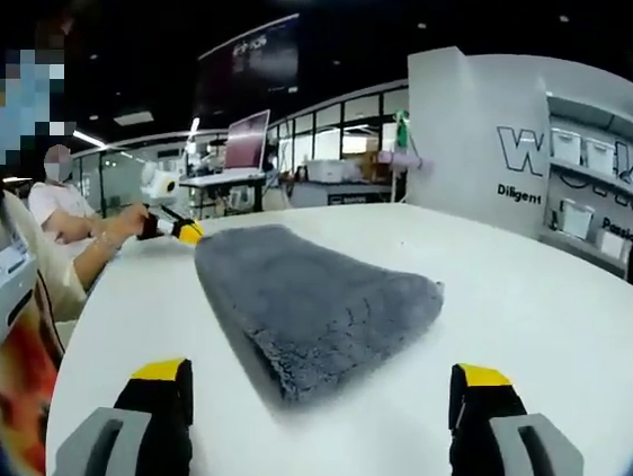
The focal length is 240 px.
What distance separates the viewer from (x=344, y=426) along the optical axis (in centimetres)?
11.4

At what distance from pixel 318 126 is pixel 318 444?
5.61m

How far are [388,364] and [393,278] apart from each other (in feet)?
0.26

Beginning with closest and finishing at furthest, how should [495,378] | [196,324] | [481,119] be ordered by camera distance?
[495,378]
[196,324]
[481,119]

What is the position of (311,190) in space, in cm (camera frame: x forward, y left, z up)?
(248.7, 5.3, 50.6)

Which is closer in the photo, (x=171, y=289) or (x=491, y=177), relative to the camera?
(x=171, y=289)

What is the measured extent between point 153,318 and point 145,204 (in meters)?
0.28

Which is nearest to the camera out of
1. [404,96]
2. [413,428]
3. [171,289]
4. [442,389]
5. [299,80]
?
[413,428]

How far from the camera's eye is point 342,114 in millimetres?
4360

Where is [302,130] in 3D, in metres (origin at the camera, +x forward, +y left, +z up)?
(5.479, 0.343, 2.669)

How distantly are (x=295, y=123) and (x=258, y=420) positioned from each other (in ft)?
20.77

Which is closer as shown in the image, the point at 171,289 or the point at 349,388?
the point at 349,388

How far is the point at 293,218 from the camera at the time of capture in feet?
2.38

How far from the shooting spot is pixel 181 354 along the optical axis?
0.17m

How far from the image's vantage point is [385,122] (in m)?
3.62

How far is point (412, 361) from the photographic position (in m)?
0.17

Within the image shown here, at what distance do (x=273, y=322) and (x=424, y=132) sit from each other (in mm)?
2941

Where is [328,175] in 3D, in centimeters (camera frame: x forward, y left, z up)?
(239.2, -12.1, 64.3)

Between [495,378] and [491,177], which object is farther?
[491,177]

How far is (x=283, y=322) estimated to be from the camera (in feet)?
0.52

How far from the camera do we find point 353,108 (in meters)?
4.13

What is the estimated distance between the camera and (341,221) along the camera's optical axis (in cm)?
68.1

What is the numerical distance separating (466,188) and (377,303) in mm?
2673
